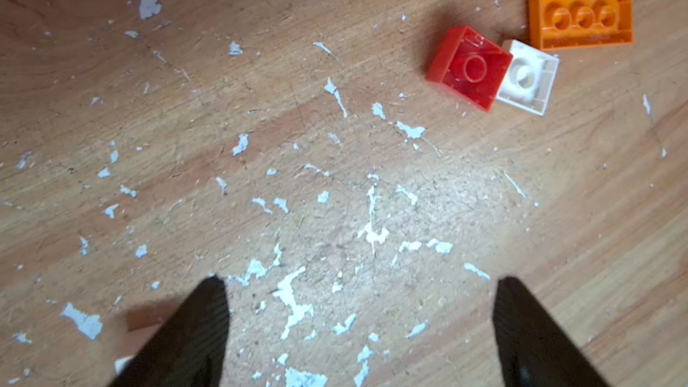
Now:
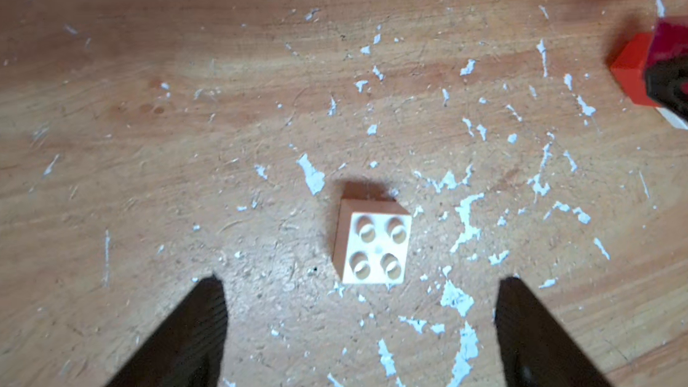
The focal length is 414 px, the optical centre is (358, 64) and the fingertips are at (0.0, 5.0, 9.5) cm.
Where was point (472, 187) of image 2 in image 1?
[288, 265]
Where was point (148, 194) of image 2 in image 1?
out of view
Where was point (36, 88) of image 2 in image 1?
out of view
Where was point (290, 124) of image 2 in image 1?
[39, 280]
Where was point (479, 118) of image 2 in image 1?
[274, 191]
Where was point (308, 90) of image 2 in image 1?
[48, 239]
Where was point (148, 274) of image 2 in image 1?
out of view
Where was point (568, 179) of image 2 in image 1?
[410, 214]
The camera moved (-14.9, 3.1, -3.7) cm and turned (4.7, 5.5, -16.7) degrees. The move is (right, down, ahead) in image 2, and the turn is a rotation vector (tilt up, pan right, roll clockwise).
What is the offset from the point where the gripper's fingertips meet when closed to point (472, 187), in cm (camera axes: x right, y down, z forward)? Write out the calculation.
Same point in image 1: (288, 265)
Lens distortion: small
Corrected for the turn = (288, 265) rotated by (-4.7, -5.5, 16.7) degrees = (178, 278)
Parallax in x = 178 - 472 = -294 px
Pixels from centre = 178 - 358 = -180 px
Depth = (focal length * move right - pixels from centre * move ahead) / parallax = (414 * (-14.9) - (-180) * (-3.7)) / (-294) = (-6168.6 - 666) / (-294) = -6834.6 / (-294) = 23.2 cm
Right of the camera: about 6.4 cm
Down from the camera: about 6.5 cm
From the fingertips = (right, down, depth) - fingertips = (6.4, 6.5, 23.2) - (0.0, 5.0, 9.5) = (6.4, 1.5, 13.7) cm
Between the fingers? no
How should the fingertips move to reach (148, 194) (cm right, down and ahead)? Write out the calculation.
Same point in image 1: out of view, so can't triangulate
Estimated depth: about 18.2 cm
Right of the camera: about -9.2 cm
Down from the camera: about 5.4 cm
From the fingertips = (right, down, depth) - fingertips = (-9.2, 5.4, 18.2) - (0.0, 5.0, 9.5) = (-9.2, 0.4, 8.7) cm
Between the fingers? no
